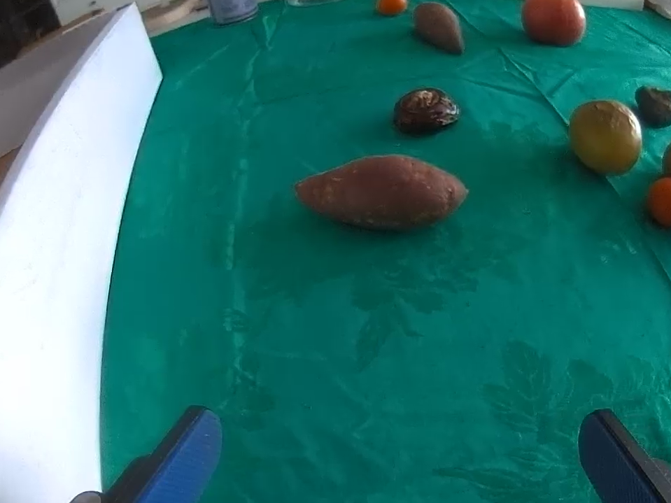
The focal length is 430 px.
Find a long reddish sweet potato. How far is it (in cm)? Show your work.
Location: (373, 192)
Opposite edges: (295, 192), (467, 192)
Apparent size = 467 - 295 = 172 px
Physical size: about 9.3 cm
Distance from the camera = focal length * physical size / apparent size = 430 * 9.3 / 172 = 23.3 cm
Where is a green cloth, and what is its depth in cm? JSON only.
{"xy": [401, 501], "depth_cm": 16.0}
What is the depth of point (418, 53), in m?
0.361
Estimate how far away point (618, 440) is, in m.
0.090
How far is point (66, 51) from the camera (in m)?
0.288
